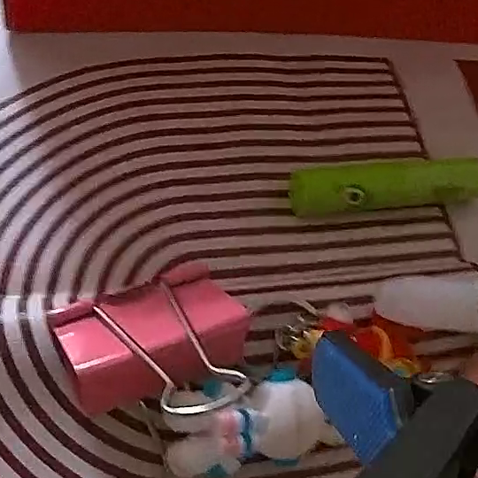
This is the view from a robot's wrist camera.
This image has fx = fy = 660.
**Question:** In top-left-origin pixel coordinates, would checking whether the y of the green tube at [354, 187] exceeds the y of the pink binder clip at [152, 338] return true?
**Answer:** no

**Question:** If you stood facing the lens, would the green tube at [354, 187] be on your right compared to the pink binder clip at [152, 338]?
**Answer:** no

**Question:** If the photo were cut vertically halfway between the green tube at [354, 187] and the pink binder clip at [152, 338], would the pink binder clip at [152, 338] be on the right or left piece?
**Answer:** left

